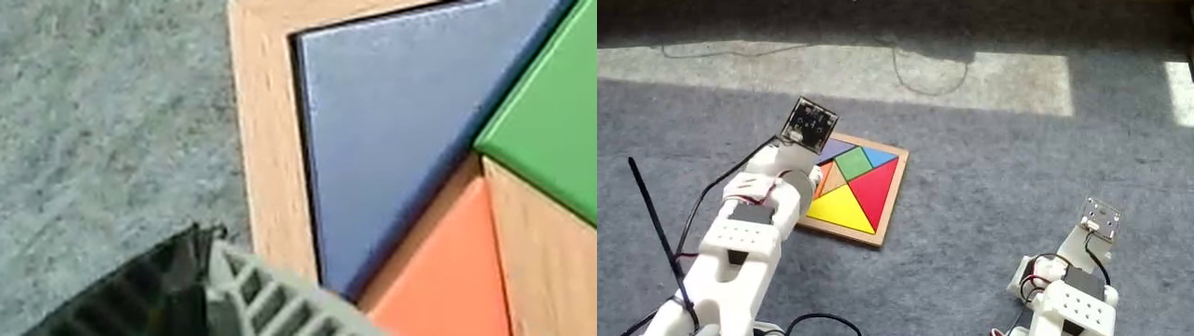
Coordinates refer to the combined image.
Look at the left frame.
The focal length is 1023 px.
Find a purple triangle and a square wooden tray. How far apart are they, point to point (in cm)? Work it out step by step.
Purple triangle: at (398, 96), depth ≈ 16.6 cm
Square wooden tray: at (269, 130), depth ≈ 17.1 cm
Difference in the image plane ≈ 2.2 cm
Depth difference = 17.1 - 16.6 = 0.5 cm
Straight-line distance = √(difference in the image plane² + depth difference²) = √(2.2² + 0.5²) = 2.3 cm
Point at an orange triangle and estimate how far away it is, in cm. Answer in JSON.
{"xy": [450, 314], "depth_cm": 15.3}
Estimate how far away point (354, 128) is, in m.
0.167
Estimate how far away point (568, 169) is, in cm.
15.4
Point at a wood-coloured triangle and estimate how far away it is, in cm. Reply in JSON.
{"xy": [577, 294], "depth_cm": 14.9}
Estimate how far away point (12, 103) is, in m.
0.198
